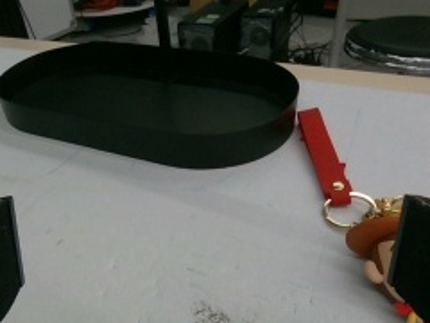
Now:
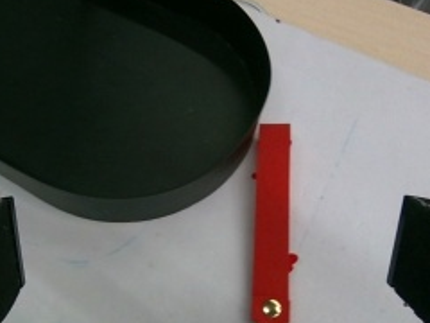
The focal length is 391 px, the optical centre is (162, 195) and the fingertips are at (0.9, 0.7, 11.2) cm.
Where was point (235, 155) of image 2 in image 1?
[282, 122]
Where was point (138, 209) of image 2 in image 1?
[226, 149]
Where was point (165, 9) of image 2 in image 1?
[218, 79]
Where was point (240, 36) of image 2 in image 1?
[274, 81]
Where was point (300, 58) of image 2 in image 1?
[311, 90]
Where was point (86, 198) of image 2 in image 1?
[188, 140]
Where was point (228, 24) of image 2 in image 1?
[261, 74]
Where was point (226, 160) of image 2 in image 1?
[277, 126]
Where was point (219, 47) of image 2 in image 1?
[257, 90]
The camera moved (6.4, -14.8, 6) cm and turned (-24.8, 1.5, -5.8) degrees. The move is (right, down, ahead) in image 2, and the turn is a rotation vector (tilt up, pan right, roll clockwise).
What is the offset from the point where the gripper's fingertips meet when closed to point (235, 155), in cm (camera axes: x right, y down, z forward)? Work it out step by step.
Same point in image 1: (282, 122)
Lens distortion: small
Corrected for the turn = (282, 122) rotated by (24.8, -1.5, 5.8) degrees = (311, -65)
Parallax in y = -65 − 155 = -220 px
Pixels from centre = -65 − 195 = -260 px
Depth = (focal length × move down − pixels from centre × move ahead) ÷ parallax = (391 × (-14.8) − (-260) × 6) ÷ (-220) = (-5786.8 − (-1560)) ÷ (-220) = -4226.8 ÷ (-220) = 19.2 cm
Right of the camera = (x − centre x) × depth ÷ focal length = (235 − 162) × 19.2 ÷ 391 = 3.6 cm
Down from the camera = (y − centre y) × depth ÷ focal length = (155 − 195) × 19.2 ÷ 391 = -2.0 cm
From the fingertips = (right, down, depth) − fingertips = (3.6, -2.0, 19.2) − (0.9, 0.7, 11.2) = (2.7, -2.7, 8.0) cm
Would the fingertips close on that exact spot? no
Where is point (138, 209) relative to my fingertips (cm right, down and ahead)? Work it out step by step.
Same point in image 1: (226, 149)
Lens distortion: small
Corrected for the turn = (226, 149) rotated by (24.8, -1.5, 5.8) degrees = (239, -36)
Parallax in y = -36 − 209 = -245 px
Pixels from centre = -36 − 195 = -231 px
Depth = (focal length × move down − pixels from centre × move ahead) ÷ parallax = (391 × (-14.8) − (-231) × 6) ÷ (-245) = (-5786.8 − (-1386)) ÷ (-245) = -4400.8 ÷ (-245) = 18.0 cm
Right of the camera = (x − centre x) × depth ÷ focal length = (138 − 162) × 18.0 ÷ 391 = -1.1 cm
Down from the camera = (y − centre y) × depth ÷ focal length = (209 − 195) × 18.0 ÷ 391 = 0.6 cm
From the fingertips = (right, down, depth) − fingertips = (-1.1, 0.6, 18.0) − (0.9, 0.7, 11.2) = (-2.0, -0.1, 6.8) cm
Would the fingertips close on that exact spot? no
